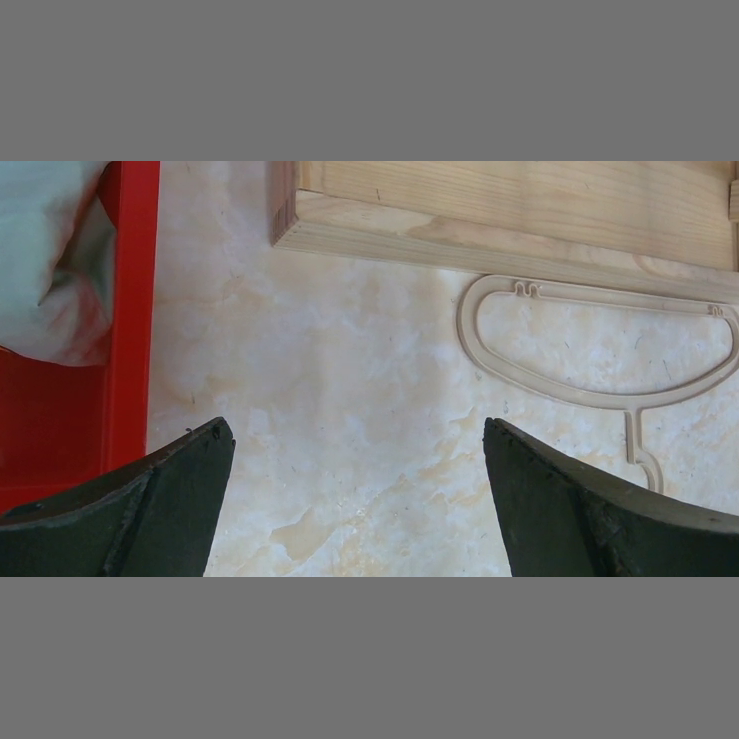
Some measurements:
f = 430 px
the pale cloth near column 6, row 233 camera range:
6 inches
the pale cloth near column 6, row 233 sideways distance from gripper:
5 inches to the left
